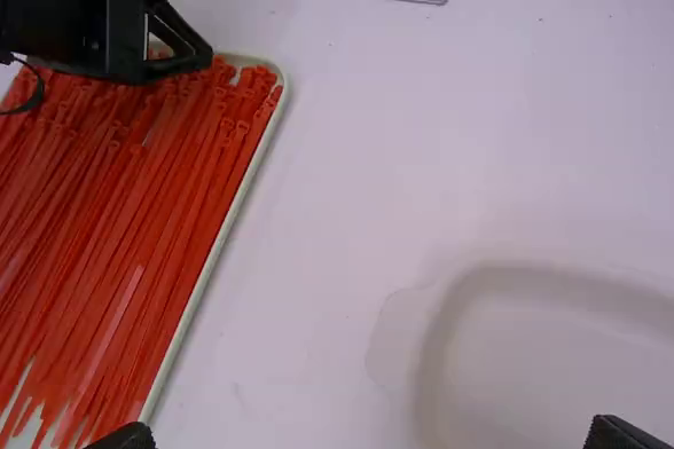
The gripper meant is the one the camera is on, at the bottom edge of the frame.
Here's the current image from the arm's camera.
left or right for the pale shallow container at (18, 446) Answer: left
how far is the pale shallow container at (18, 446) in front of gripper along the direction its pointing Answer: 15.9cm
